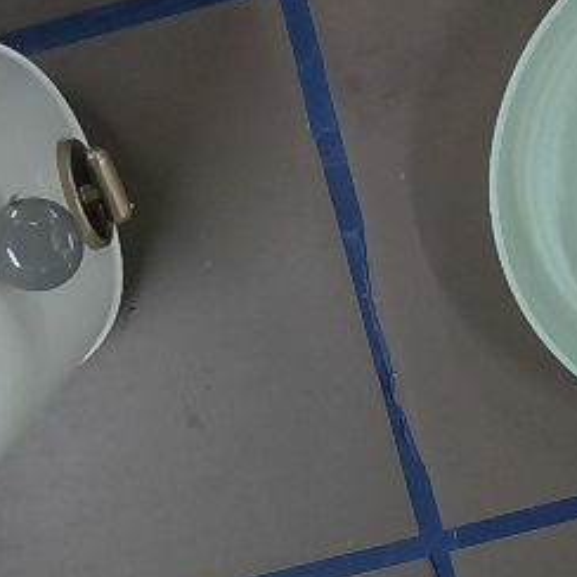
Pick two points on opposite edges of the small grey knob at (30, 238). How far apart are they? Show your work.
Real size ≈ 2.3 cm
Opposite edges: (16, 284), (44, 199)
Size in the image = √((44 - 16)² + (284 - 199)²) = 89 px
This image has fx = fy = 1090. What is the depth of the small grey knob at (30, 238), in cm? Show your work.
Distance from the camera = focal length · real size / size in the image = 1090 · 2.3 / 89 = 28.2 cm
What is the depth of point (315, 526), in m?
0.452
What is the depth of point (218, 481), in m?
0.447
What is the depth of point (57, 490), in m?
0.448
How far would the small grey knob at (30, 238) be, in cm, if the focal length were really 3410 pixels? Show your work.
Distance from the camera = focal length · real size / size in the image = 3410 · 2.3 / 89 = 88.1 cm
